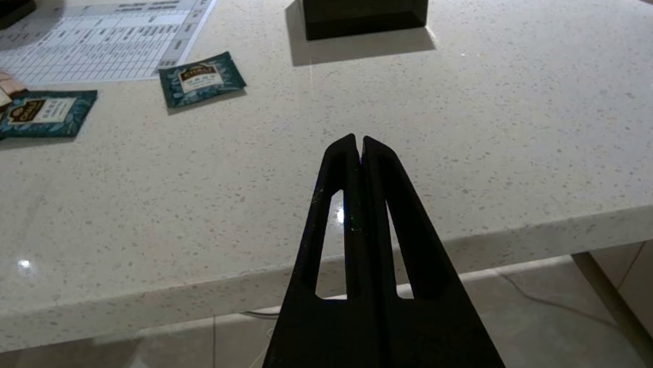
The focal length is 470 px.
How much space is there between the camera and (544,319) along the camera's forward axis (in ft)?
4.01

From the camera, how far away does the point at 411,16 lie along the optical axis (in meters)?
0.51

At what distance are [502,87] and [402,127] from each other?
4.26 inches

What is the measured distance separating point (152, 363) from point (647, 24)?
1194 mm

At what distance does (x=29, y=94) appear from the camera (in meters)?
0.45

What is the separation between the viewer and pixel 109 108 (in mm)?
437

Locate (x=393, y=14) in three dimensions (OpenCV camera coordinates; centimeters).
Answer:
(7.2, -18.1, 50.2)

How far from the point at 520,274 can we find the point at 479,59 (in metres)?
1.01

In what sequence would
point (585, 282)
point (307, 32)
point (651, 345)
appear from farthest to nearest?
1. point (585, 282)
2. point (651, 345)
3. point (307, 32)

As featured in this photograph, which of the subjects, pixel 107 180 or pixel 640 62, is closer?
pixel 107 180

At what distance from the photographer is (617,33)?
0.47 m

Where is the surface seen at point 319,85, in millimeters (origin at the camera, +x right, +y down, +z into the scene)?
(-7, -94, 444)

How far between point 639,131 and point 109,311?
15.85 inches

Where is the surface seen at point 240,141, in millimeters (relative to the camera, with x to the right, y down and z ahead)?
(-70, -35, 387)

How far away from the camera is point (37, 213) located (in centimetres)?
34.0

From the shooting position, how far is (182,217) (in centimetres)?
32.8

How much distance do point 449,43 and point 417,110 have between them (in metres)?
0.13

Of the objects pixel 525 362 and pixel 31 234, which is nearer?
pixel 31 234

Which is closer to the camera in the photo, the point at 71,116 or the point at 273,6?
the point at 71,116

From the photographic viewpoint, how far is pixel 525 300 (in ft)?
4.15

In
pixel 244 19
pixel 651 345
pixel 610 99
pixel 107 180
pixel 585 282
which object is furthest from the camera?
pixel 585 282

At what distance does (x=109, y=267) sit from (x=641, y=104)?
1.394ft

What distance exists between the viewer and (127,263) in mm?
302
